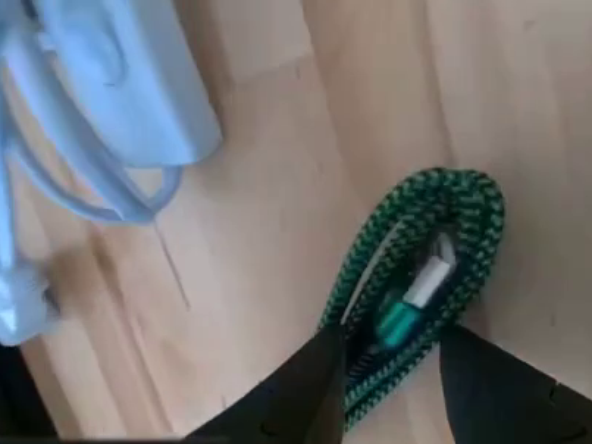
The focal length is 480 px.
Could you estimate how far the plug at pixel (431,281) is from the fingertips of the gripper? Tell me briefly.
The plug at pixel (431,281) lies roughly 2.0 centimeters from the fingertips.
